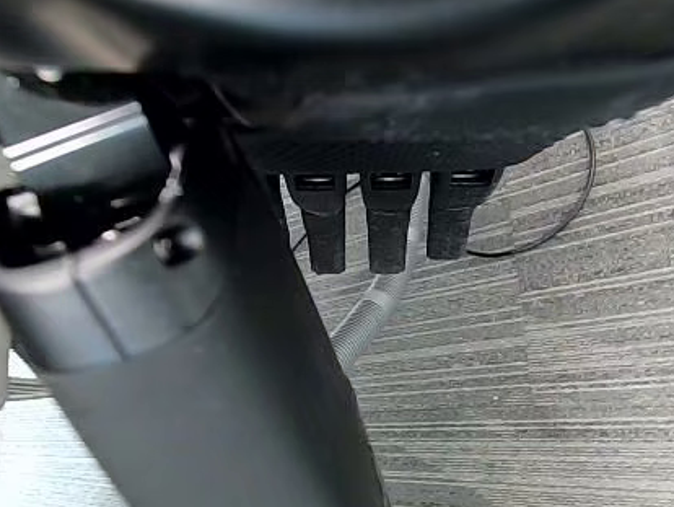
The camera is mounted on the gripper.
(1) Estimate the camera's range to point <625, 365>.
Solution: roughly 54.6 centimetres
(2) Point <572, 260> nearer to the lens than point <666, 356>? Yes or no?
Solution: no
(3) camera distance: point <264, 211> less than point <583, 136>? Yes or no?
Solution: yes
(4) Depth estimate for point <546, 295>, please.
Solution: roughly 62.6 centimetres
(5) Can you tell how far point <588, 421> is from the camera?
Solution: roughly 56.1 centimetres
